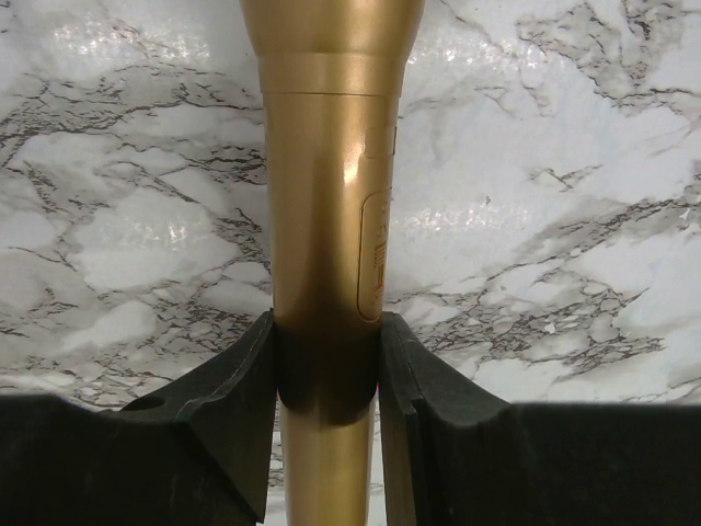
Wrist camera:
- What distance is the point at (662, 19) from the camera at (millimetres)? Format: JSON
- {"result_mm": 161}
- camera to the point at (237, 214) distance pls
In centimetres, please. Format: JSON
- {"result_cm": 16.5}
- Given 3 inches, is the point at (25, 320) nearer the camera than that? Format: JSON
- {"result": false}
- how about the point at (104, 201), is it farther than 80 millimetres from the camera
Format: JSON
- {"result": true}
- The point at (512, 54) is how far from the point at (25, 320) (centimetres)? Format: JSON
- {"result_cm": 21.4}
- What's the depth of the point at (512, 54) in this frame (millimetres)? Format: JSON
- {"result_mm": 156}
